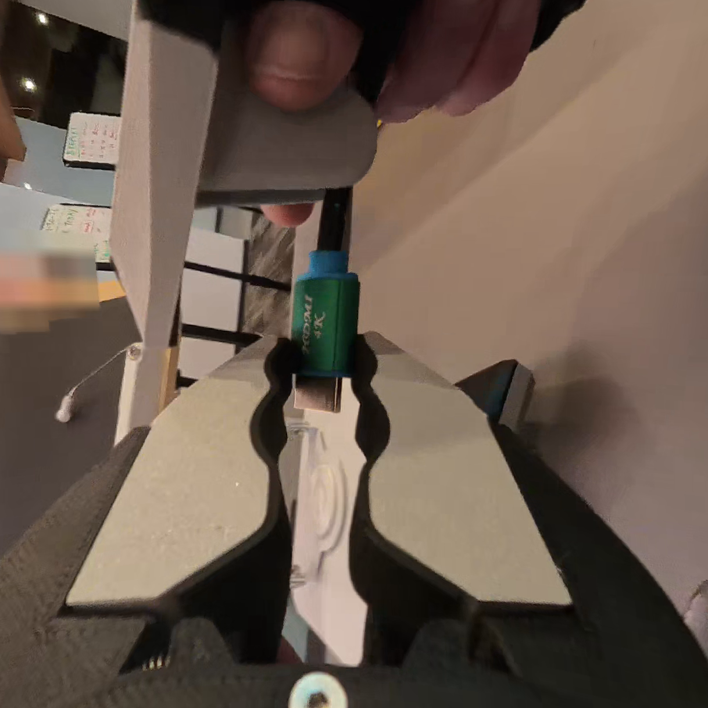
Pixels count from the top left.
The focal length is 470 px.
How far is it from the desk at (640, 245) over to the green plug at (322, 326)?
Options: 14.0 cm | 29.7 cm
14.0 cm

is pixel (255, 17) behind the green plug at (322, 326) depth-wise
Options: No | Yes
No

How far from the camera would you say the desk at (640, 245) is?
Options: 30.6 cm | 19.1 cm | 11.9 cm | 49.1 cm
19.1 cm

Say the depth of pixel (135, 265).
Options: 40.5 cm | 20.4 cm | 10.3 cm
10.3 cm

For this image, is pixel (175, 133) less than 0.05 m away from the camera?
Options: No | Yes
No

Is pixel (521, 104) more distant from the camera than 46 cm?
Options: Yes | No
No

